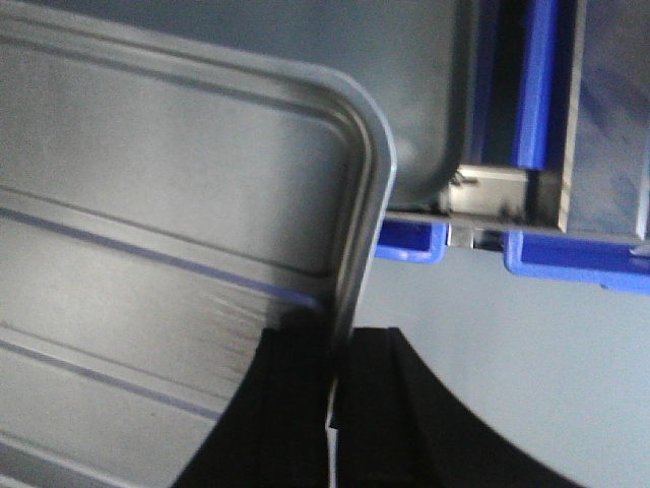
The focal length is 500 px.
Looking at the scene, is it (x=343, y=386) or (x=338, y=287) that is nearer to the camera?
(x=343, y=386)

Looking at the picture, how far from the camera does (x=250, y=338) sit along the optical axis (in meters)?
0.132

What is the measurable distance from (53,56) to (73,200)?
37 millimetres

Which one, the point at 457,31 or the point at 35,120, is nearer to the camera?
the point at 35,120

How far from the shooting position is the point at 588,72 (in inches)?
8.85

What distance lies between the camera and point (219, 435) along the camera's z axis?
0.074 m

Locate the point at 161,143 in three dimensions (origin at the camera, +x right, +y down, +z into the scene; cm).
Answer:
(-4.1, -2.1, 12.7)

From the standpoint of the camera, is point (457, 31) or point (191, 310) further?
point (457, 31)

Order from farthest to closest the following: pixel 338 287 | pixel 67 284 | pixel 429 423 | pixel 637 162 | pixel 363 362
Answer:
pixel 637 162, pixel 67 284, pixel 338 287, pixel 363 362, pixel 429 423

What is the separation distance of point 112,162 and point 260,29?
15.7 centimetres

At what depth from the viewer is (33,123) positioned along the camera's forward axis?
0.443 ft

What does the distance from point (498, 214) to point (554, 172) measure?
0.100 ft

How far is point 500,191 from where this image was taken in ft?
0.775

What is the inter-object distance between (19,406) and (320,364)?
0.390 ft

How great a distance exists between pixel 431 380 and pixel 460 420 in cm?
1.3

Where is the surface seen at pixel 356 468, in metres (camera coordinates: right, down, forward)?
(0.005, 0.034, 0.072)

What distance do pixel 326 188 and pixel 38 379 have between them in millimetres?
111

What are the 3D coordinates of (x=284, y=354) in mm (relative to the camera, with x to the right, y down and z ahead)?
(-8, 26, 101)

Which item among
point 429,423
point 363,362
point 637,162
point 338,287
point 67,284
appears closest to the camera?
point 429,423

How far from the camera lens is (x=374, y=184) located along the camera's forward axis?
0.363 ft

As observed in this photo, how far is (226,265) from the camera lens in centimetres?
13.0

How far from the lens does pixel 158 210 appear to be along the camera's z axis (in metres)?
0.132

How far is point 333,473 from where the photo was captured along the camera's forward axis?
0.074m
